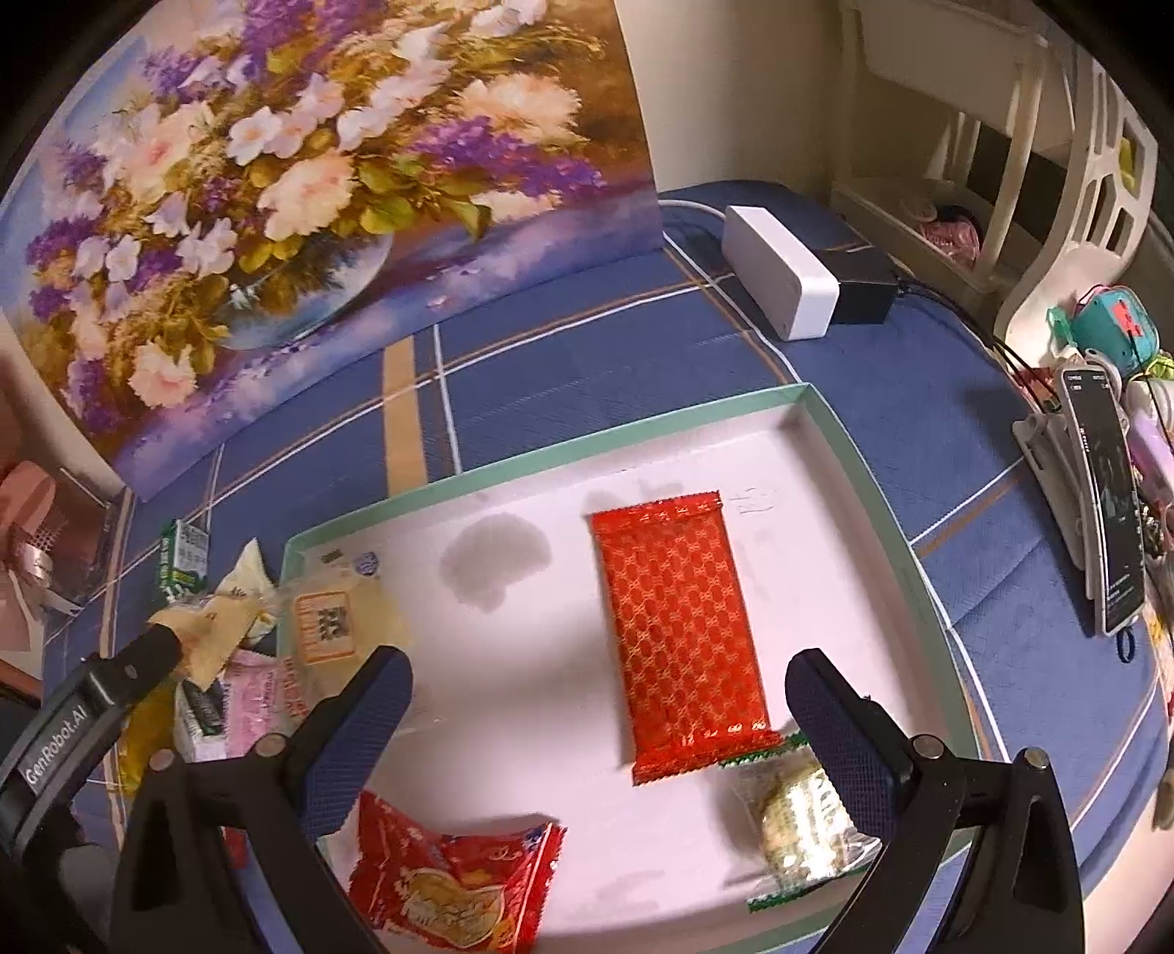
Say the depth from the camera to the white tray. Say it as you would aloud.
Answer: two hundred fourteen millimetres
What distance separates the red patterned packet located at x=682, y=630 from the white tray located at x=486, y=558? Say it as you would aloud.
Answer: ninety-nine millimetres
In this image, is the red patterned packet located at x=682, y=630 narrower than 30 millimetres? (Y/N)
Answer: N
